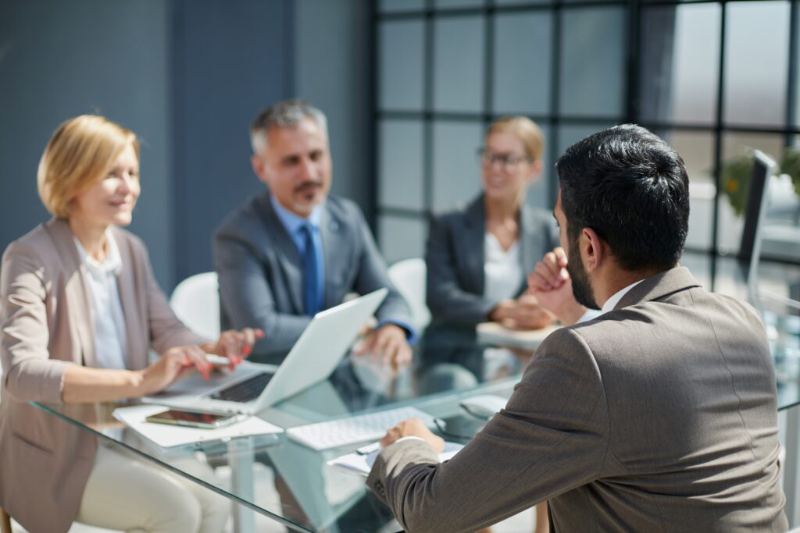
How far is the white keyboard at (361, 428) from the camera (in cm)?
206.4
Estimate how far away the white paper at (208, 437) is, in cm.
201.4
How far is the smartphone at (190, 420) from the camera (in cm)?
206.2
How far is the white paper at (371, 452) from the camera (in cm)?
185.5
